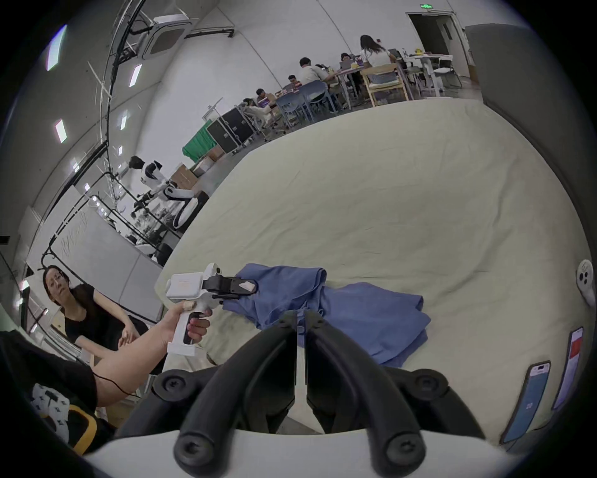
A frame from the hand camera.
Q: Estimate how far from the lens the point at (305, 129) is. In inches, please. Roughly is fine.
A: That's 47 inches.
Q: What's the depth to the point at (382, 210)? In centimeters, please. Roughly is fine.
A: The camera is 40 centimeters from the point at (382, 210).
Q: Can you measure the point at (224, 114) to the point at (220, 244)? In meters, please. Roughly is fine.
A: My estimate is 5.43 meters.
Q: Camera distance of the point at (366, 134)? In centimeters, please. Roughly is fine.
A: About 68 centimeters.
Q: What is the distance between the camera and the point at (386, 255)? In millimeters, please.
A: Around 325 millimeters.
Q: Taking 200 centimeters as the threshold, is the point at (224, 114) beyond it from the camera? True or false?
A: true
